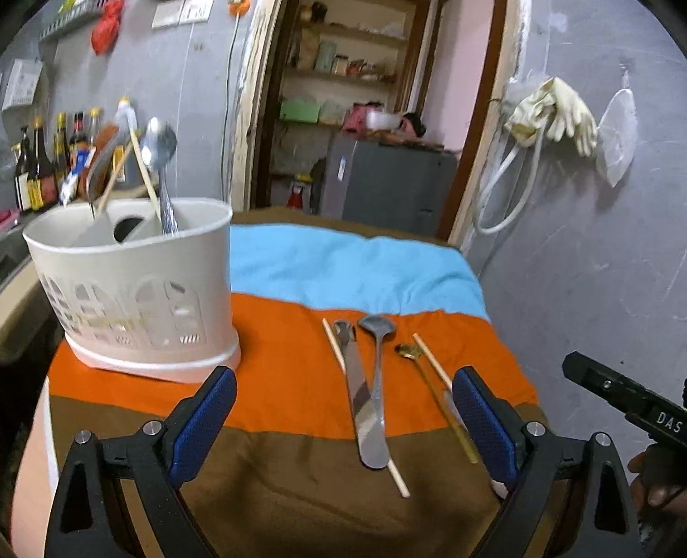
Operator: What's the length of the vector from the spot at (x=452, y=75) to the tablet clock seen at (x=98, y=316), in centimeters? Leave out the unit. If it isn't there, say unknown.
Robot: unknown
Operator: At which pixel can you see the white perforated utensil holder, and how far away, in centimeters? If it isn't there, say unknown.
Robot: (x=137, y=295), 13.4 cm
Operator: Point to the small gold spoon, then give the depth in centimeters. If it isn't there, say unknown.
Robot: (x=409, y=351), 26.8 cm
